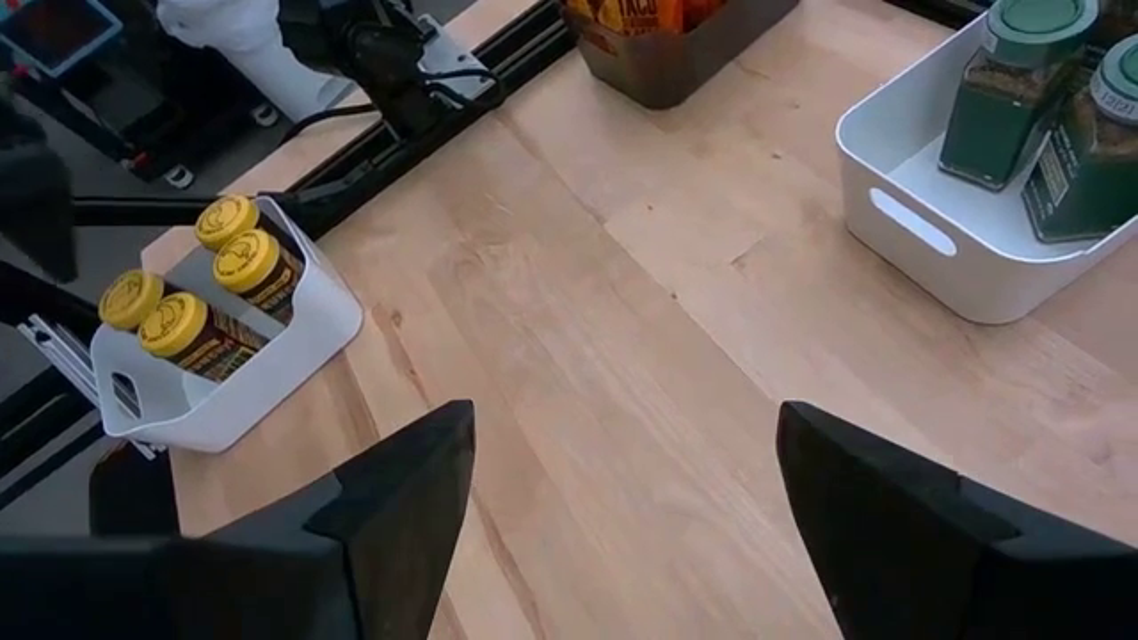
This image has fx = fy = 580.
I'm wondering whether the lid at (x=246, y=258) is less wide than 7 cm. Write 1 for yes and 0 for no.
1

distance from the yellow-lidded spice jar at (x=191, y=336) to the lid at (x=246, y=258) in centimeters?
Measured in 3D, the distance from the yellow-lidded spice jar at (x=191, y=336) to the lid at (x=246, y=258) is 6.7 cm.

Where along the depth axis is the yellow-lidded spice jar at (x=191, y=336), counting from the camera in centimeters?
The distance between the lens and the yellow-lidded spice jar at (x=191, y=336) is 40.9 cm.

